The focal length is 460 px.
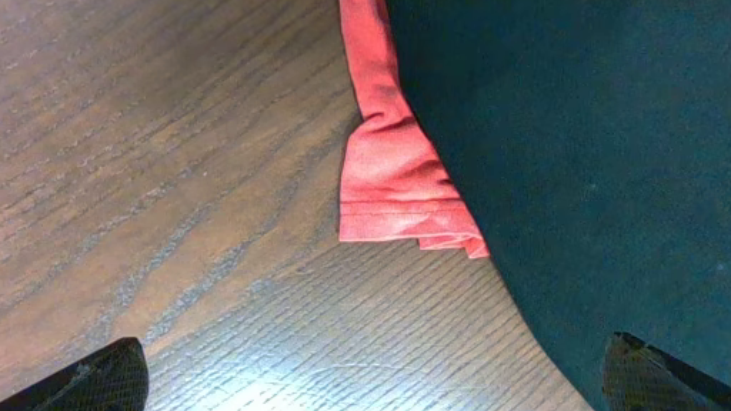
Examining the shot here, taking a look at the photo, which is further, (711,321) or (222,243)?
(711,321)

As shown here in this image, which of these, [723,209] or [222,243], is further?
[723,209]

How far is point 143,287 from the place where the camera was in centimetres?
21.0

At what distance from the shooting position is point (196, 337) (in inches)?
8.40

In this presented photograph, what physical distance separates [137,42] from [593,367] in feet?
0.898

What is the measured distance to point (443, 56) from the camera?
22.4 centimetres

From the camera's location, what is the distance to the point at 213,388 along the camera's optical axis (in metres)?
0.214

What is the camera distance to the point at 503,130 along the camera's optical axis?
229 mm

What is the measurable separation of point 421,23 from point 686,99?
14.9 cm

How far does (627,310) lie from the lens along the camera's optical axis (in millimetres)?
239

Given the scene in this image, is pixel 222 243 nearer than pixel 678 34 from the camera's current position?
Yes

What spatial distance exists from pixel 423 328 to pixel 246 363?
86mm

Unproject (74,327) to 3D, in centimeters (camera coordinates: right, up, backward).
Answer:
(-13.0, -5.4, -20.6)

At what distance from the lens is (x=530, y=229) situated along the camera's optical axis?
0.762 ft

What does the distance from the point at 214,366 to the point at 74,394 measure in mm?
145

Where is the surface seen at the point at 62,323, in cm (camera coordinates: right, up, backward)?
(-13.5, -5.2, -20.6)

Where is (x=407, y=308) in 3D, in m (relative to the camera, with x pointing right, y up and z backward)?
(0.021, -0.051, -0.227)

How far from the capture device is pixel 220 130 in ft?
0.706

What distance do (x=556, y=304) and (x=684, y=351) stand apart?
77 millimetres

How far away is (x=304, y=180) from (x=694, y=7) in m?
0.228

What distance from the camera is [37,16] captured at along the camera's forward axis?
0.670 feet
